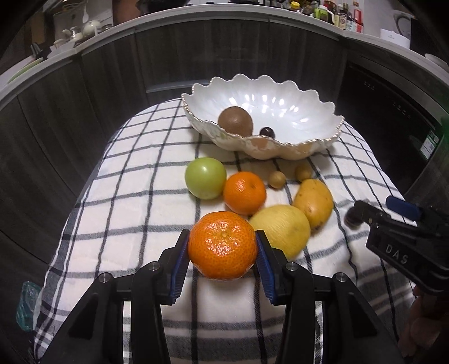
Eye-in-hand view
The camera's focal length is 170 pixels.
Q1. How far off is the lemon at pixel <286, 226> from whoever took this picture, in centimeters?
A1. 12.7

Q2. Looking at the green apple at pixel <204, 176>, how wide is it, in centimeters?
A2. 4.6

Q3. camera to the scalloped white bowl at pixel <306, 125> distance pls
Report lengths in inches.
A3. 11.9

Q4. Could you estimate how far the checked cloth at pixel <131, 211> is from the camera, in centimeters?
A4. 19.7

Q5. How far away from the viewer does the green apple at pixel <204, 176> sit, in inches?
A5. 7.1

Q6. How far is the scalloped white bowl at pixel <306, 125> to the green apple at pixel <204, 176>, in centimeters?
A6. 25.0

